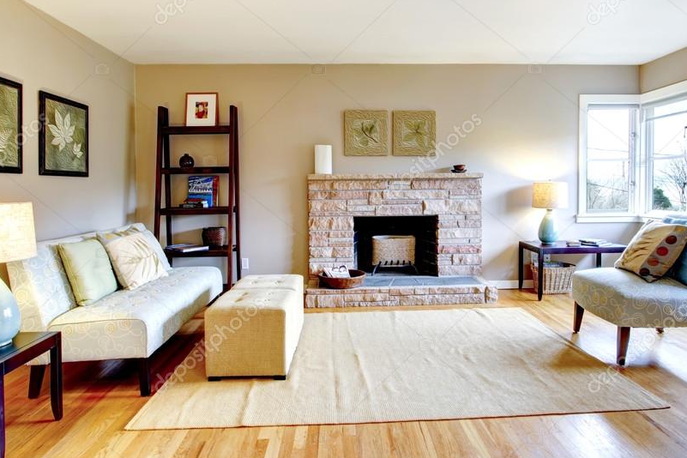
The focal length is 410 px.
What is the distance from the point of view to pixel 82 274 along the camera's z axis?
267 cm

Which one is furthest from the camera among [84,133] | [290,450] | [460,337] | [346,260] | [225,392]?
[346,260]

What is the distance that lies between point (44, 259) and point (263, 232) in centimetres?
218

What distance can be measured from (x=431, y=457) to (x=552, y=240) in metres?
3.09

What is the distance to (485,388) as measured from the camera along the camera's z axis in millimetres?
2269

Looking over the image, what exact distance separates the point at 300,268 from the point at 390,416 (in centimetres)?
263

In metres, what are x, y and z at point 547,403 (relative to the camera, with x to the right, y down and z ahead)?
(1.07, 0.91, 2.09)

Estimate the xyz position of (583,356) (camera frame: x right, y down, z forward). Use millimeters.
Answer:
(1610, 850, 2635)

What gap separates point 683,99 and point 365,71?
322 cm

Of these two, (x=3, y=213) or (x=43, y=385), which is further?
(x=43, y=385)

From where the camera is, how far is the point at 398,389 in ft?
7.55

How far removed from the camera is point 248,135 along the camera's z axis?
444 cm

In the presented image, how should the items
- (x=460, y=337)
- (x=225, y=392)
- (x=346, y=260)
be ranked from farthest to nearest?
(x=346, y=260) → (x=460, y=337) → (x=225, y=392)

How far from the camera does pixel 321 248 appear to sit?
14.5ft

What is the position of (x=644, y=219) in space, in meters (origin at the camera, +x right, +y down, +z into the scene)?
(3.29, -0.10, 4.16)

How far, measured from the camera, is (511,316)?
353cm

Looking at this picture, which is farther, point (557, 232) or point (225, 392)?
point (557, 232)

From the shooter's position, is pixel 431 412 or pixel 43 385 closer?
pixel 431 412

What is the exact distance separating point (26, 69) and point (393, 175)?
306cm

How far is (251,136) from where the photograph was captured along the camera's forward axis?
4.44 meters

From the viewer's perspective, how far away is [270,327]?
2.44 meters

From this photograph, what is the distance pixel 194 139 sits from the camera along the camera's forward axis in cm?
448

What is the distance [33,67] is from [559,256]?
513cm
